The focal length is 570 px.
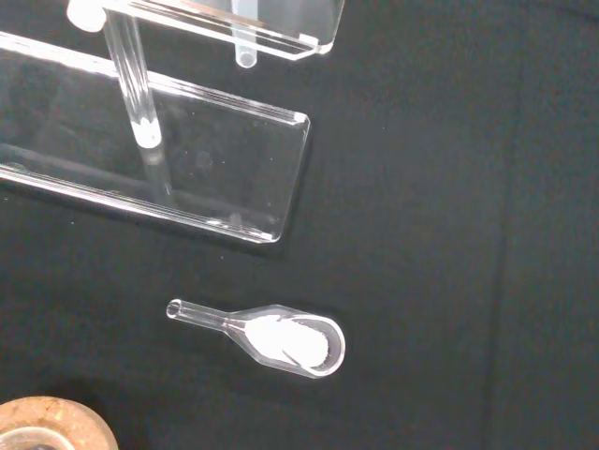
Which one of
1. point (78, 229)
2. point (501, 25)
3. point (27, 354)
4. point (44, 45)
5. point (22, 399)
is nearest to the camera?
point (22, 399)

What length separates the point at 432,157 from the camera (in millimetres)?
405

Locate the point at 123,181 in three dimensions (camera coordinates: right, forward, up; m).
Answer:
(-0.114, 0.366, 0.028)

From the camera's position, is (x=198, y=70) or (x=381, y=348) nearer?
(x=381, y=348)

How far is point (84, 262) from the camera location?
1.137 ft

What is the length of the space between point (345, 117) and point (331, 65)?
0.04 meters

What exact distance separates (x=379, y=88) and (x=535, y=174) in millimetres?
128

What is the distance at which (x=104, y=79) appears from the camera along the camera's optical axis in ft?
1.28

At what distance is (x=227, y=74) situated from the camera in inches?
15.95

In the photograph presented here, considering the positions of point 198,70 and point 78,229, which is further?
point 198,70

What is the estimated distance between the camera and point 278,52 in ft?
0.67

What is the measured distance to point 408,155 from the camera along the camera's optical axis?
0.40 m

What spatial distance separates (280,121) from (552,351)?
9.22 inches

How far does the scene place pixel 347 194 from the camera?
0.39 meters

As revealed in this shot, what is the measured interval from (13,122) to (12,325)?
132 mm

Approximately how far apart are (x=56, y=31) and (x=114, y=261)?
17.2 cm

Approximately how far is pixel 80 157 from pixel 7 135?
1.88 inches

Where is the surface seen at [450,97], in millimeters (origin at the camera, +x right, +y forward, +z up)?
(109, 425, 95)

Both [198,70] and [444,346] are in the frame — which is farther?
[198,70]

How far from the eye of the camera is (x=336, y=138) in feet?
1.31

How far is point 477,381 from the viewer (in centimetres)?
35.6

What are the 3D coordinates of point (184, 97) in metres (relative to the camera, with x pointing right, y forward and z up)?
(-0.080, 0.393, 0.088)

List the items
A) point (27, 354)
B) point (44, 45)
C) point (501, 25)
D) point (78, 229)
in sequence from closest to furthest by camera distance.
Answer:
point (27, 354) < point (78, 229) < point (44, 45) < point (501, 25)
